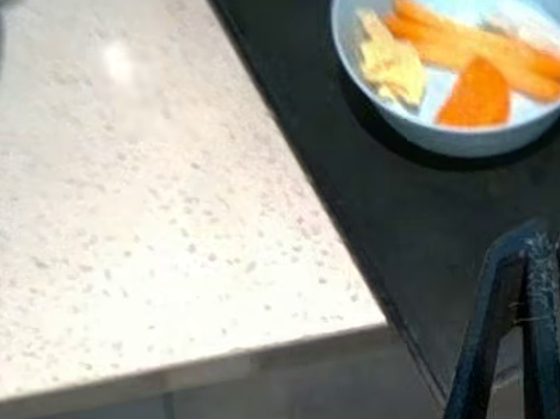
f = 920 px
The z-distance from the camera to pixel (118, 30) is 49.7 centimetres.
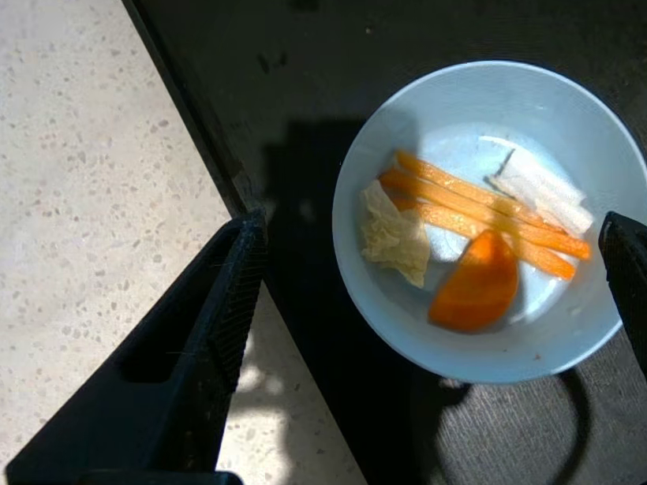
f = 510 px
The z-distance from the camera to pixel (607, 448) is 22.3 centimetres.
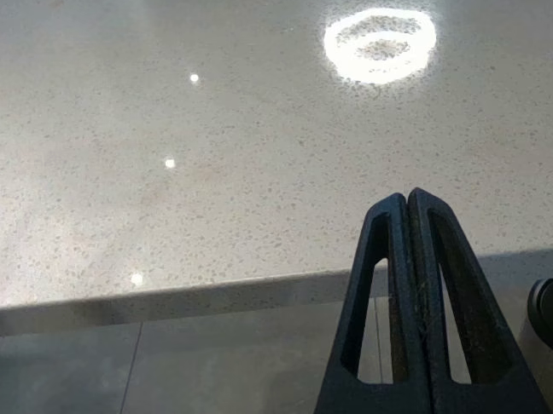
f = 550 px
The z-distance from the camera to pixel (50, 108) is 61.3 centimetres.
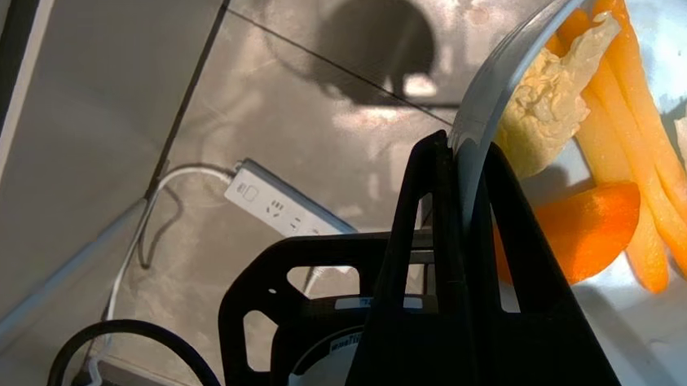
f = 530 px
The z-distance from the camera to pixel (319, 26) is 69.1 centimetres.
